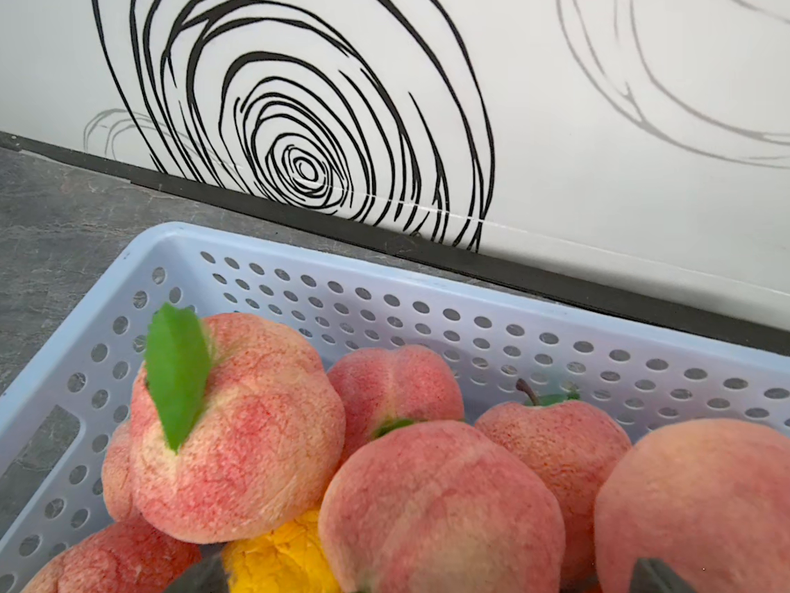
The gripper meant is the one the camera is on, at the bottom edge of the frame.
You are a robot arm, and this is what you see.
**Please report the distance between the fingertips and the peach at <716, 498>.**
7.2 cm, roughly.

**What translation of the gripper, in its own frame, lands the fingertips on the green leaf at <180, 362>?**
The gripper should go 6.6 cm left, 2.2 cm up and 4.2 cm forward.

